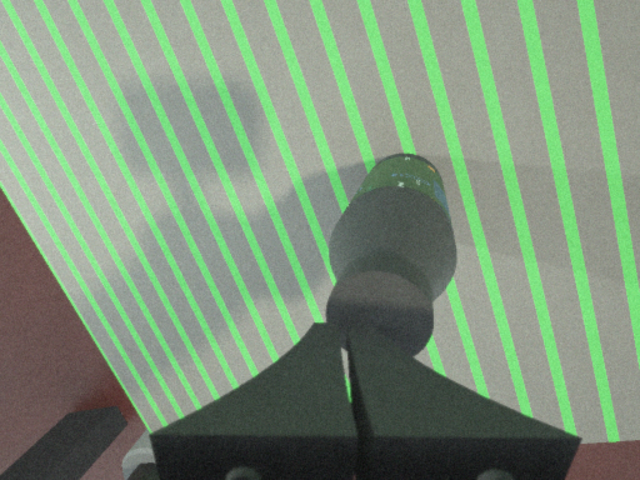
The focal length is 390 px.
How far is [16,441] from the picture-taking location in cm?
181.0

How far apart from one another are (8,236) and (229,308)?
1453mm

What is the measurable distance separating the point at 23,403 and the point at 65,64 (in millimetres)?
1992

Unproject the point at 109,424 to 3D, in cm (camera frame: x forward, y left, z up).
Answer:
(147.9, 80.7, -70.7)

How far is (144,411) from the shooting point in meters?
0.38

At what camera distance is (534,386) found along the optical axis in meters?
0.26

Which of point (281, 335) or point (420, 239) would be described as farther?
point (281, 335)

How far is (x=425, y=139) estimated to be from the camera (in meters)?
0.22

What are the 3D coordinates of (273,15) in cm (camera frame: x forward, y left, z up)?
(22.0, 2.7, 12.8)

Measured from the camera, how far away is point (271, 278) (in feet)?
0.93

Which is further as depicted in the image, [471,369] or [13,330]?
[13,330]

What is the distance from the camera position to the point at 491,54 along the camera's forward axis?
0.661 ft

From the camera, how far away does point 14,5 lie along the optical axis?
257 mm

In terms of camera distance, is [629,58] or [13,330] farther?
[13,330]

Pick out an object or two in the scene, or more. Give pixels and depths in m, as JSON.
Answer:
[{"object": "bottle", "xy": [393, 231], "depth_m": 0.124}]

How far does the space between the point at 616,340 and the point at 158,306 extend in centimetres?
33.0

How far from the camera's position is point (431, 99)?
21.6 centimetres

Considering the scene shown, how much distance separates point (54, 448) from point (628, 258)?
179.8 centimetres
